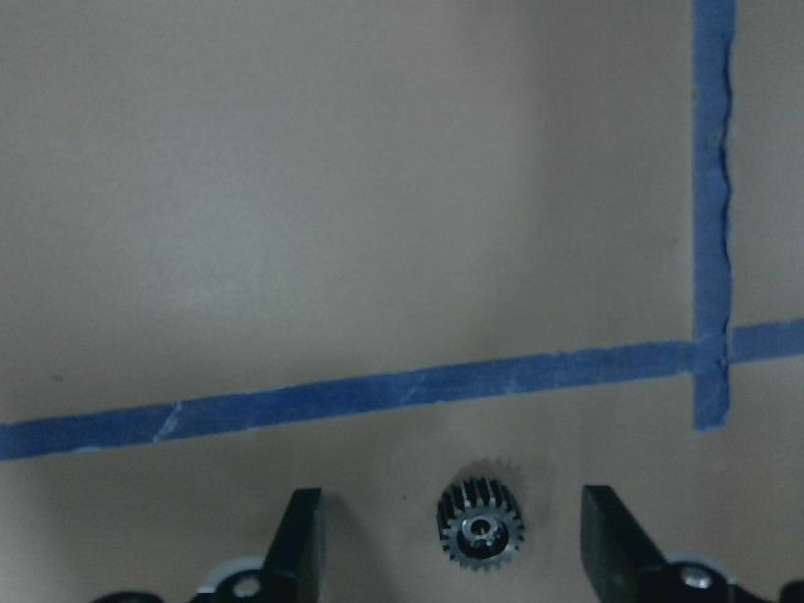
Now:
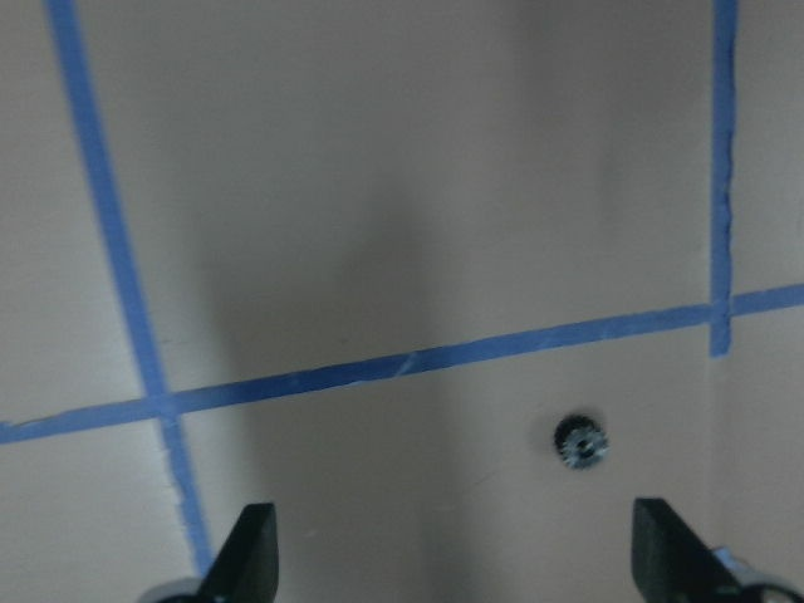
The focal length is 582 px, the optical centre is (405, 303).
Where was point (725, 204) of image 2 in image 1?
[720, 168]
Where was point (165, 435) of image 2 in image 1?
out of view
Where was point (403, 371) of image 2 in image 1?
[166, 433]
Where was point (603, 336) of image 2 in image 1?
[509, 387]
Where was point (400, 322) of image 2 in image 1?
[155, 350]
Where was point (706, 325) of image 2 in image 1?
[687, 377]
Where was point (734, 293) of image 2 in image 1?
[735, 323]
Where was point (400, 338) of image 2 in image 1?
[156, 378]
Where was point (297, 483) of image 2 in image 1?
out of view
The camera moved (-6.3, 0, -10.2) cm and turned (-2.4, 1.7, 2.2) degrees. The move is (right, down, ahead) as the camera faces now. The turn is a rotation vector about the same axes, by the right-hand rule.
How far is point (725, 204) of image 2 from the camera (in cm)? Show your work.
In image 1: (720, 168)
Lens distortion: small
With the camera's turn undone = (720, 168) rotated by (2.4, -1.7, -2.2) degrees = (696, 133)
Disparity in y = 133 − 204 = -71 px
Pixels from centre = 133 − 303 = -170 px
Depth = (focal length × move down − pixels from centre × move ahead) ÷ disparity = (582 × 0 − (-170) × (-10.2)) ÷ (-71) = (0 − 1734) ÷ (-71) = -1734 ÷ (-71) = 24.4 cm
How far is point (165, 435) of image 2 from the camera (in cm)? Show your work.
In image 1: out of view, so can't triangulate
Estimated depth ≈ 24.8 cm
